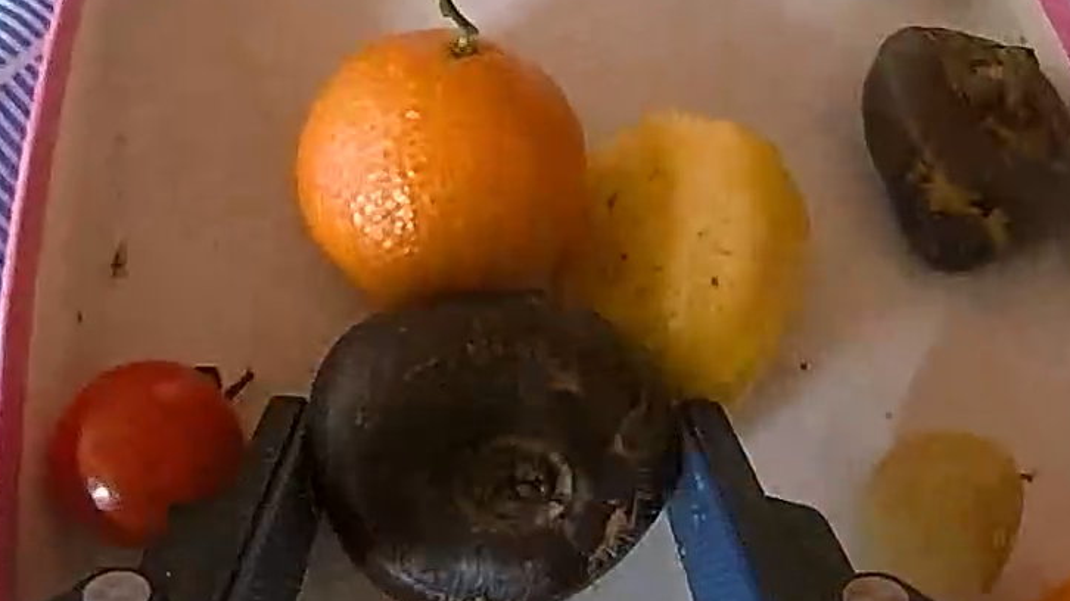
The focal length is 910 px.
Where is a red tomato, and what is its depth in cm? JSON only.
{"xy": [145, 447], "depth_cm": 10.5}
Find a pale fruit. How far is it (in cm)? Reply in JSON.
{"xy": [948, 505], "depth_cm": 10.9}
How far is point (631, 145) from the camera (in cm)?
13.3
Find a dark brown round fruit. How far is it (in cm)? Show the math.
Pixel: (498, 491)
Edges: (321, 488), (676, 415)
Span in pixels = √((676 − 321)² + (488 − 415)²) = 362 px
Physical span ≈ 4.4 cm
Depth = focal length × physical span / span in pixels = 910 × 4.4 / 362 = 11.1 cm
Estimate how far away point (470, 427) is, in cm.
10.2
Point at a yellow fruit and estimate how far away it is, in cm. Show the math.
Pixel: (697, 248)
Edges: (583, 233), (804, 278)
Span in pixels = √((804 − 583)² + (278 − 233)²) = 226 px
Physical span ≈ 3.2 cm
Depth = focal length × physical span / span in pixels = 910 × 3.2 / 226 = 12.9 cm
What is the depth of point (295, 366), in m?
0.134
